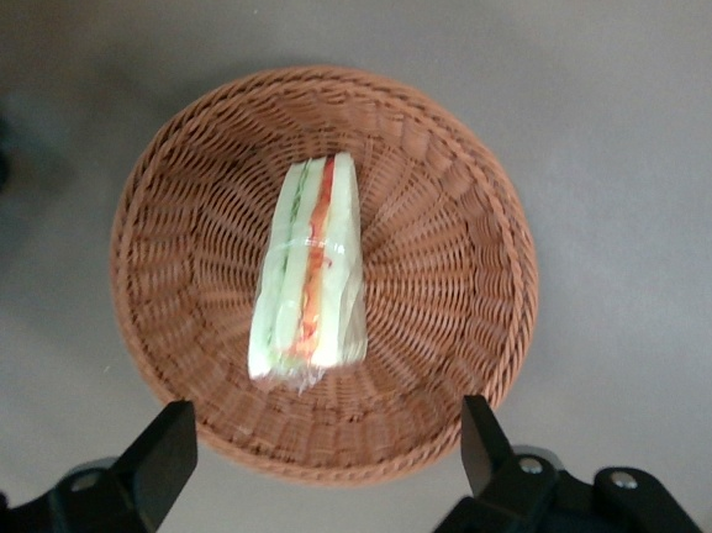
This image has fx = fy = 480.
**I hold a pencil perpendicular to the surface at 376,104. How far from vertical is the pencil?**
60 deg

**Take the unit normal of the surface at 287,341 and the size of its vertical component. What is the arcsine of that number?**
48 deg

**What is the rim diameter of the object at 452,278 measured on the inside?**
270 mm

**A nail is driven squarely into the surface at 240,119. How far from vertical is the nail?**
63 deg

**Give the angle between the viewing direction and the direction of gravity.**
16 deg

